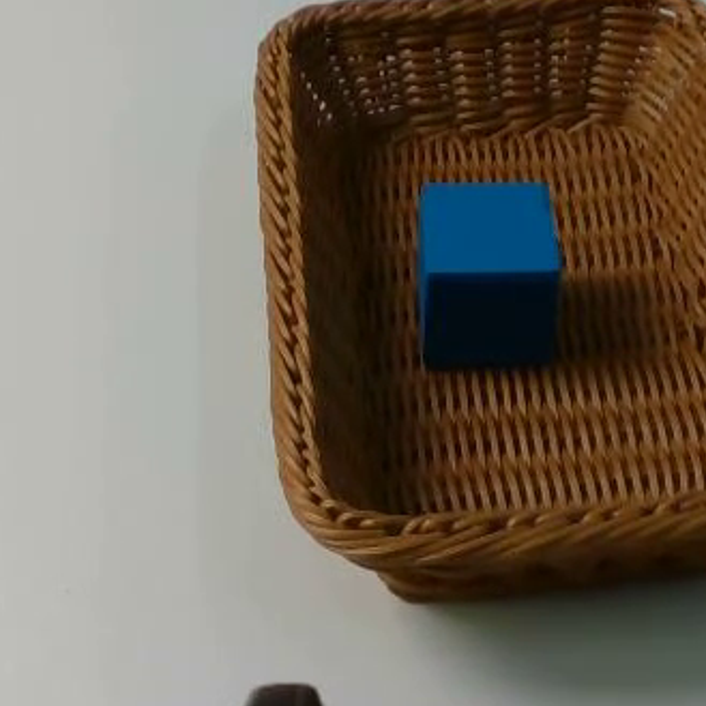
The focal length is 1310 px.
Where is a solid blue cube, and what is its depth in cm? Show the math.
Pixel: (490, 241)
Edge pixels: (490, 183), (490, 365)
Apparent size = 365 − 183 = 182 px
Physical size ≈ 7.0 cm
Distance = focal length × physical size / apparent size = 1310 × 7.0 / 182 = 50.4 cm
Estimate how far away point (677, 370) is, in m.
0.515
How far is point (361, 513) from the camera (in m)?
0.405
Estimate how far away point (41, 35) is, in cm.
68.9
